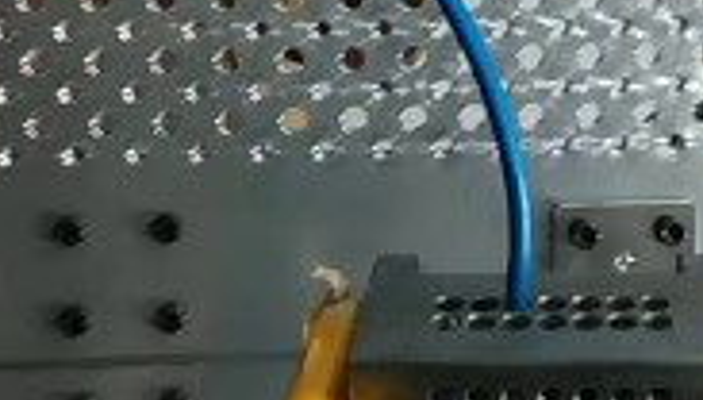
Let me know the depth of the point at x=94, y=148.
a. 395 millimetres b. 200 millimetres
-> a. 395 millimetres
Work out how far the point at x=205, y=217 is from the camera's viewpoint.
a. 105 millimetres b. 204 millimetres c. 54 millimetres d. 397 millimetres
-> d. 397 millimetres
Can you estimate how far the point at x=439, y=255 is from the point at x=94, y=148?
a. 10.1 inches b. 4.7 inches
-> b. 4.7 inches
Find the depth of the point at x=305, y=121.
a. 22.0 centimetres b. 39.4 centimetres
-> b. 39.4 centimetres
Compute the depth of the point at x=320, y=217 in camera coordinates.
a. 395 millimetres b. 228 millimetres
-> a. 395 millimetres
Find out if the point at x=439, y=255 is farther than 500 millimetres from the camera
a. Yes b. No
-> b. No
